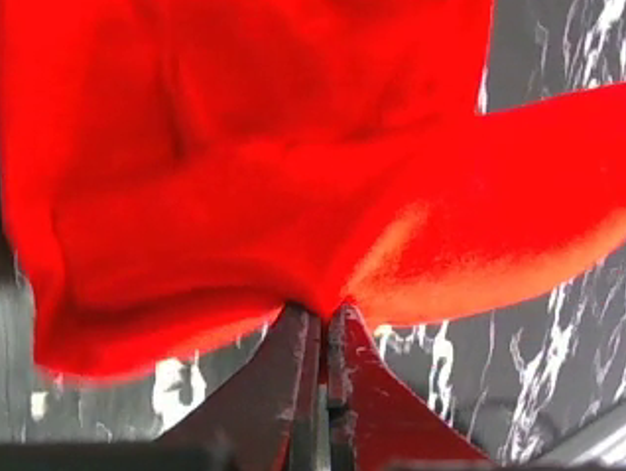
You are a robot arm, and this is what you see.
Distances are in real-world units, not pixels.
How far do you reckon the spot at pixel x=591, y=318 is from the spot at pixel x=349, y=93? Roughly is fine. 36 centimetres
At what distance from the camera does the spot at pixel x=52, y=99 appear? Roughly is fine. 25 centimetres
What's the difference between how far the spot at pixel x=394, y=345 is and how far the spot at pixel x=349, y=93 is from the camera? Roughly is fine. 12 centimetres
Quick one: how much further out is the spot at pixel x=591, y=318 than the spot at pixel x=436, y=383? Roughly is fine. 12 centimetres
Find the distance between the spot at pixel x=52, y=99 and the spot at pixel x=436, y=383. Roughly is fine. 31 centimetres
